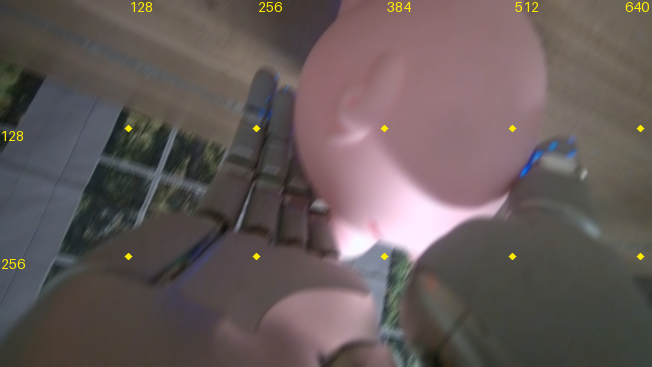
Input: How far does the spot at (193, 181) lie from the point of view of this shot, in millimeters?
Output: Roughly 531 millimetres.
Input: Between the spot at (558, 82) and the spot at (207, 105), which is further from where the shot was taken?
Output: The spot at (207, 105).
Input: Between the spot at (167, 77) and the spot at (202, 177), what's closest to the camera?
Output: The spot at (167, 77).
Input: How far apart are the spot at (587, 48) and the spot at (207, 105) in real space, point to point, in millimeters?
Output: Roughly 269 millimetres.
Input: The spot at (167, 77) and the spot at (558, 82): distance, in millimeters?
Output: Roughly 281 millimetres.
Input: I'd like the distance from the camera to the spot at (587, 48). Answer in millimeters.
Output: Roughly 87 millimetres.
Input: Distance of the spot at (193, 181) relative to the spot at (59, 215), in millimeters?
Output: Roughly 243 millimetres.
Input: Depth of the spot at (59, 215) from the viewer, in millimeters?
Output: Roughly 456 millimetres.
